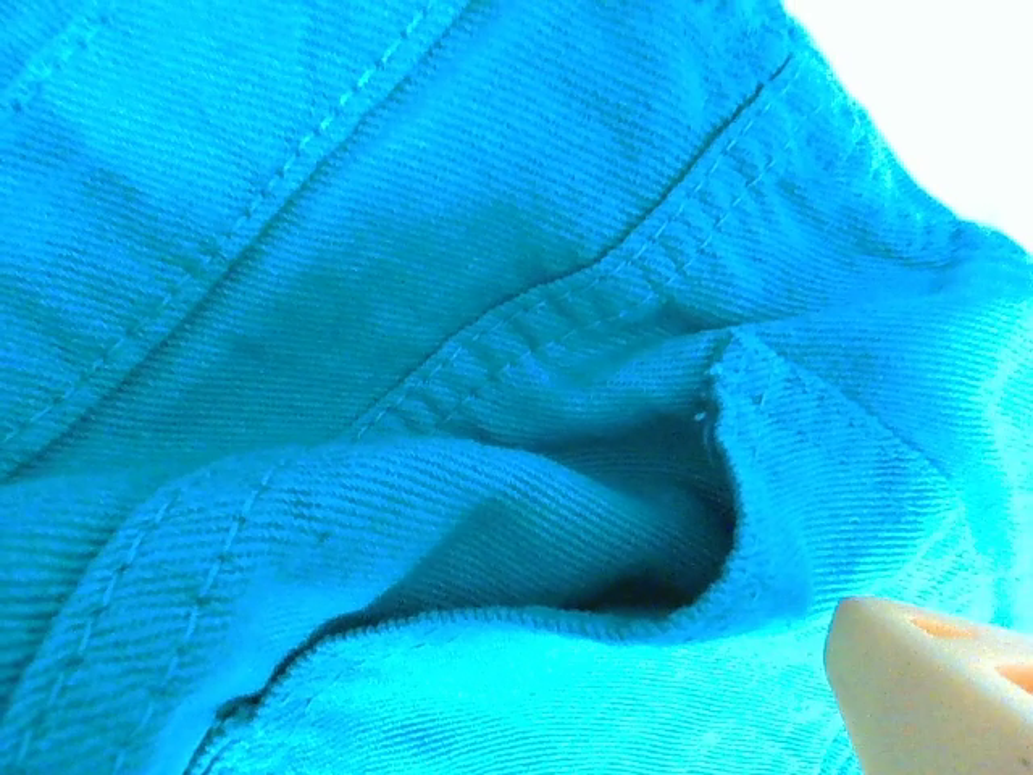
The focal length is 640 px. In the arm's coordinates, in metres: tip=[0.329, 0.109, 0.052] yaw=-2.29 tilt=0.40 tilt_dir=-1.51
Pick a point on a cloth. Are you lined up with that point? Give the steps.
Cloth: at (486, 364)
Spot straight below the gripper: (506, 617)
Gap right in the image ~ 0.004 m
Gap up in the image ~ 0.035 m
Image right, in the arm's axes = (cos(yaw), sin(yaw)) = (cos(-2.29), sin(-2.29)) = (-0.659, -0.752)
Image up, in the arm's axes = (-sin(yaw), cos(yaw)) = (0.752, -0.659)
Move = gap right * image right + gap up * image up = 0.004 * (-0.659, -0.752) + 0.035 * (0.752, -0.659) = (0.024, -0.026) m
Goal = tip + move = (0.329, 0.109) + (0.024, -0.026) = (0.353, 0.083) m
Length of the move = sqrt(0.024**2 + (-0.026)**2) = 0.035 m
Lined up (within 0.02 m)? 0.035 >= 0.02, so no
